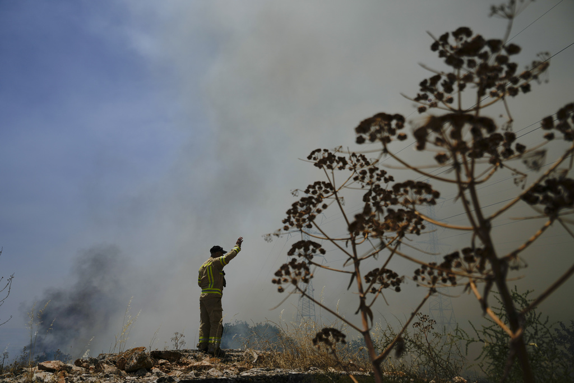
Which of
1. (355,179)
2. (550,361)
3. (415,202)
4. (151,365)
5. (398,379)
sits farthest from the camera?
(151,365)

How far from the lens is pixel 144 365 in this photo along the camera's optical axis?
5.94 metres

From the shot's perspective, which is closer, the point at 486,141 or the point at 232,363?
the point at 486,141

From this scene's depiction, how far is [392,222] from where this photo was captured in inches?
86.7

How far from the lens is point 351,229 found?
84.4 inches

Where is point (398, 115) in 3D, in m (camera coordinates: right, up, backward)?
(0.73, 0.50, -2.04)

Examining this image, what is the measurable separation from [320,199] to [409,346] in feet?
13.0

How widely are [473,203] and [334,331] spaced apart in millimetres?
1378

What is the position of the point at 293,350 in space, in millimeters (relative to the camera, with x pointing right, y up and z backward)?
(140, -3445, -6781)

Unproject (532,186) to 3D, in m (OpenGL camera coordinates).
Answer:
(1.20, 0.02, -1.53)

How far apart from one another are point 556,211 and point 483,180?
32 cm

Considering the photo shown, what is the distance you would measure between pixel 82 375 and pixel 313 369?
12.9 ft

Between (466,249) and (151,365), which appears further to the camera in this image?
(151,365)

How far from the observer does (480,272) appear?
162cm

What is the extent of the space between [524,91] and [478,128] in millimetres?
628

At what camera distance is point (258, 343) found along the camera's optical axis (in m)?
7.41

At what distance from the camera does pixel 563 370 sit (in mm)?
3678

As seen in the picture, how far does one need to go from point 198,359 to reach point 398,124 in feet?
23.9

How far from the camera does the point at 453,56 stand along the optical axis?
1.77m

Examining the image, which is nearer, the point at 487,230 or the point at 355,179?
the point at 487,230

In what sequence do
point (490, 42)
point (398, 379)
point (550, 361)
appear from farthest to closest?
1. point (398, 379)
2. point (550, 361)
3. point (490, 42)

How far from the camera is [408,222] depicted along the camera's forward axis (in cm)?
204

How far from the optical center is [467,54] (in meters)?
1.68
